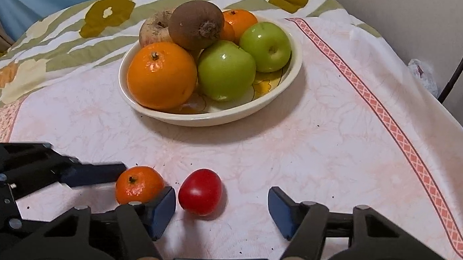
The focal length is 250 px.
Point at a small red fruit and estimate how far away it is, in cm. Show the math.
Location: (200, 191)
Edges: (191, 212), (211, 170)
Size in pixels = sqrt((211 - 191)**2 + (212 - 170)**2) = 47 px
Actual size ~ 3.3 cm
Distance from the camera = focal length * actual size / size in pixels = 250 * 3.3 / 47 = 17.6 cm
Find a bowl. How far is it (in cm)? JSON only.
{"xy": [244, 107], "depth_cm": 19.1}
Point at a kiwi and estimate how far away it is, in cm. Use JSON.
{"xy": [196, 22], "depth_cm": 18.7}
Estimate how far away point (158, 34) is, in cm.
23.6
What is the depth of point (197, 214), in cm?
17.0
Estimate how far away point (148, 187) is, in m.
0.166
